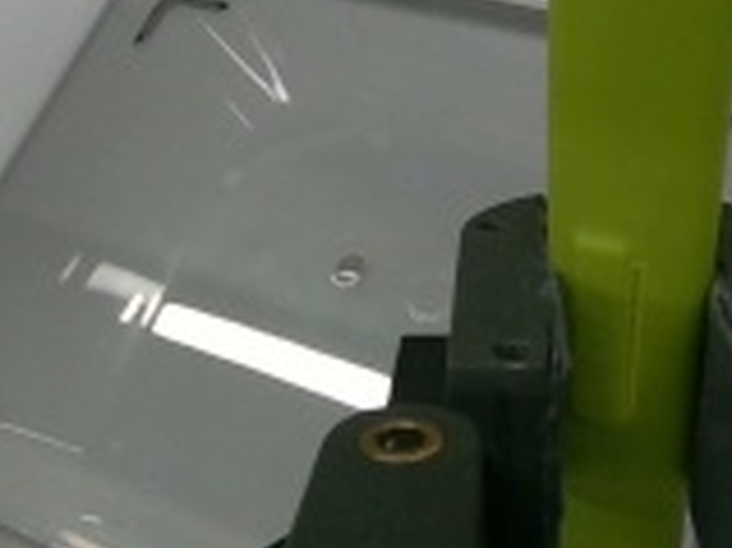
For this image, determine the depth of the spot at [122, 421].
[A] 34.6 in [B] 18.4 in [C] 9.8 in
[C] 9.8 in
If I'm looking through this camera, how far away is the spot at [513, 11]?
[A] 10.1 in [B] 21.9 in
[A] 10.1 in
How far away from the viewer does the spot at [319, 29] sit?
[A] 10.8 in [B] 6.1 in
[A] 10.8 in
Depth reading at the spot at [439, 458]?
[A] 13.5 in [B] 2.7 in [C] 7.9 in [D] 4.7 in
[B] 2.7 in
